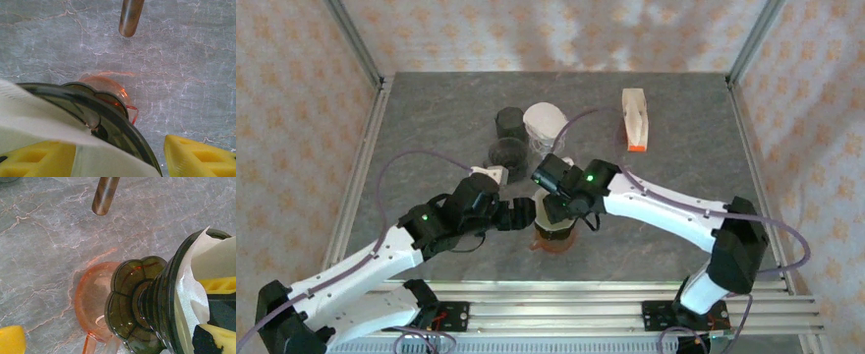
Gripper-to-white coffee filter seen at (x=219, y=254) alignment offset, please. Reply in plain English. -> The offset is 6.8 cm right and 2.4 cm up.
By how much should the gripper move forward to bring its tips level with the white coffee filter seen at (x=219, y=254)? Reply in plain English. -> Still 4.3 cm.
